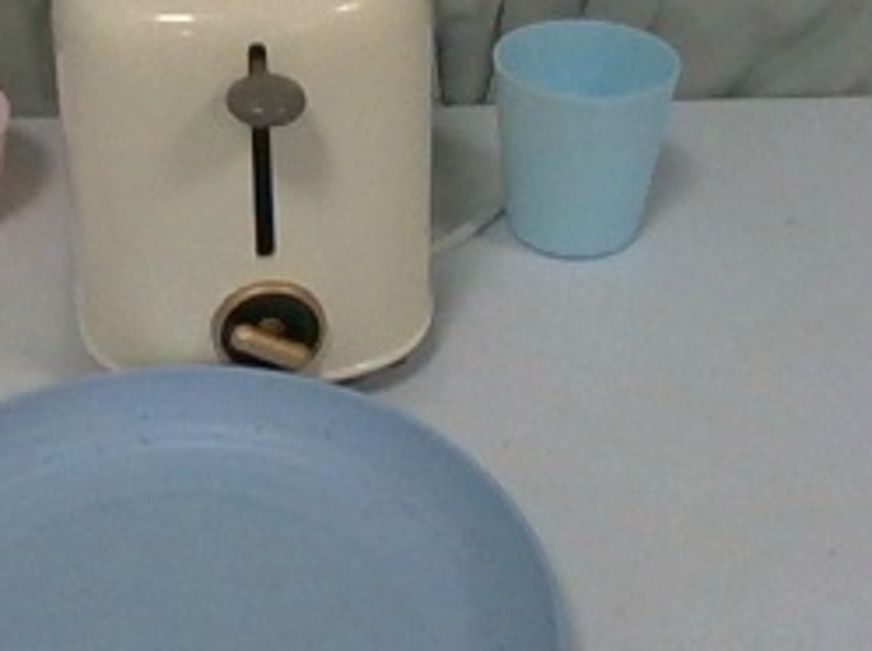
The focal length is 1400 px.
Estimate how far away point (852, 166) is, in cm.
67.1
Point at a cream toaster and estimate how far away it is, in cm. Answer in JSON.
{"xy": [246, 89], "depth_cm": 43.6}
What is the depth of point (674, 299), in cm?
57.5
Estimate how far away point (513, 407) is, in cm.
51.4
